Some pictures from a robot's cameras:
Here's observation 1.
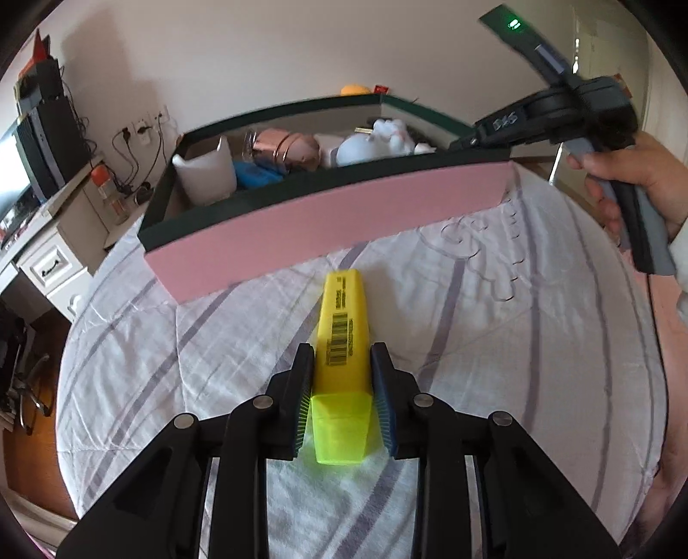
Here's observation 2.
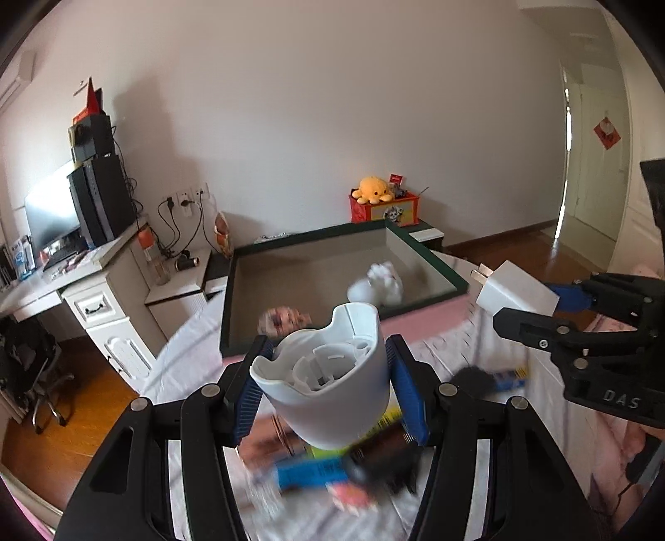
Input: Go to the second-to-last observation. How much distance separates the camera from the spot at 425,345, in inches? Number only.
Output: 5.0
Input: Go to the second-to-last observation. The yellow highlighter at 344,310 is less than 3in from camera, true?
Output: no
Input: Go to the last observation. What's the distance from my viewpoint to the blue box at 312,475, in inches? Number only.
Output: 6.1
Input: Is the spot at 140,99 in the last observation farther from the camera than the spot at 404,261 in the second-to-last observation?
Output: yes
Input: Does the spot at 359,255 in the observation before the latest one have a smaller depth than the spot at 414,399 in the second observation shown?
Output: no
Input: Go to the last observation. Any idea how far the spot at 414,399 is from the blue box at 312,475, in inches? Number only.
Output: 5.7
